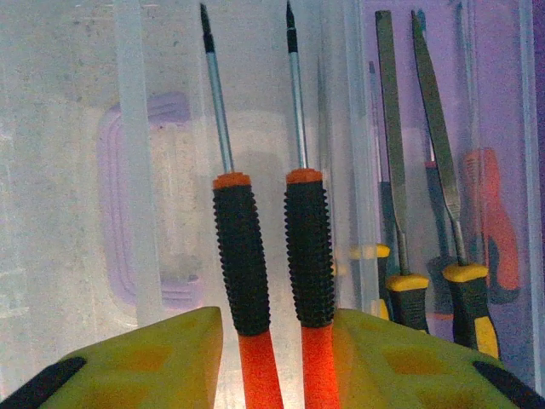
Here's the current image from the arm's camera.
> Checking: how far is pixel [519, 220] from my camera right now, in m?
Around 0.23 metres.
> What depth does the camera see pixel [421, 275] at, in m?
Looks like 0.14 metres.
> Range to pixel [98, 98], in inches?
Estimated at 8 inches.
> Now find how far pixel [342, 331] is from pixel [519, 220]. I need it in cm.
Looks like 22 centimetres.
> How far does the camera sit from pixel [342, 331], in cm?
Maybe 8 centimetres.
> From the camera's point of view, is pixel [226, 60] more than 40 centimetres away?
No
